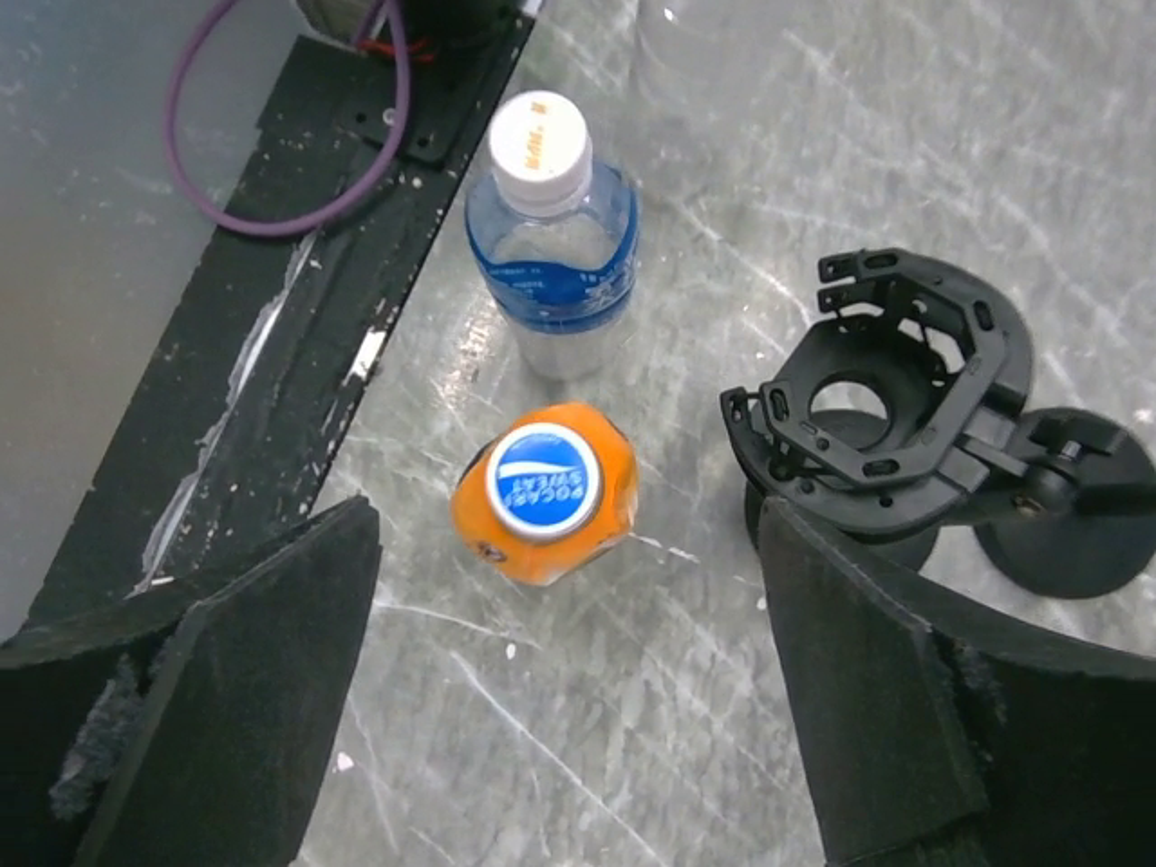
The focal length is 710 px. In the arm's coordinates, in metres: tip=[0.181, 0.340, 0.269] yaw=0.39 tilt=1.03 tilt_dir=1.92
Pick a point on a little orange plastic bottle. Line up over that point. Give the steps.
Little orange plastic bottle: at (548, 497)
Going straight down, the gripper lands at: (564, 522)
Offset right in the image ≈ -0.004 m
Offset up in the image ≈ 0.006 m
Image right, in the arm's axes = (cos(yaw), sin(yaw)) = (cos(0.39), sin(0.39)) = (0.925, 0.380)
Image up, in the arm's axes = (-sin(yaw), cos(yaw)) = (-0.380, 0.925)
Move = offset right · image right + offset up · image up = -0.004 · (0.925, 0.380) + 0.006 · (-0.380, 0.925) = (-0.006, 0.004) m
Target = tip + move = (0.181, 0.340) + (-0.006, 0.004) = (0.175, 0.344) m
Length of the move = √((-0.006)² + 0.004²) = 0.007 m
Lined up before the move (within 0.02 m)? 0.007 < 0.02, so yes
